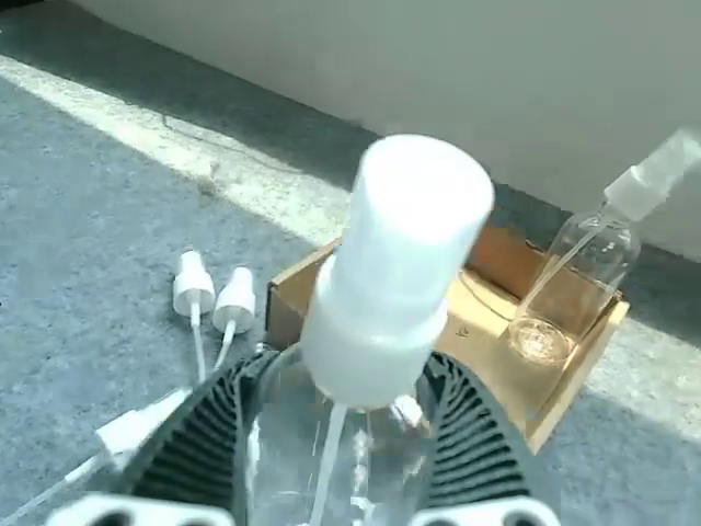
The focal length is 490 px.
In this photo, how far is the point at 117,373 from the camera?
0.849ft

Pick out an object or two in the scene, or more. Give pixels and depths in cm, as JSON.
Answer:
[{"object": "box floor", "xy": [482, 318], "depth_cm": 32.4}]

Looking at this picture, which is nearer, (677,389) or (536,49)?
(677,389)

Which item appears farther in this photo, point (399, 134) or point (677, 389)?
point (399, 134)

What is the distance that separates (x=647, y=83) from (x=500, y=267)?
175mm

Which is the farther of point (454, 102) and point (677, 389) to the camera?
point (454, 102)

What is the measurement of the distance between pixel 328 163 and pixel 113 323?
0.23 m

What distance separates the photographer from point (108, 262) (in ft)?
1.03

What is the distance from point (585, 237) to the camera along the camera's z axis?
0.855 feet

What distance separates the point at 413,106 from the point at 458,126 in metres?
0.05

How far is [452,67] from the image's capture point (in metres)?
0.42

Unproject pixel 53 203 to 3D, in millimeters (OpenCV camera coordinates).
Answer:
(-217, -43, 348)

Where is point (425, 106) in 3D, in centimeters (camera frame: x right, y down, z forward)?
(5.8, -14.4, 45.2)

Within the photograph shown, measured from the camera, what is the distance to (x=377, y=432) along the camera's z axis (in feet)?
0.31

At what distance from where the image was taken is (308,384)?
100 millimetres

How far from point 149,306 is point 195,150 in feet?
0.58

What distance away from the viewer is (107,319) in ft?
0.93

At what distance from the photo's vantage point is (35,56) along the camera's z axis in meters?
0.51
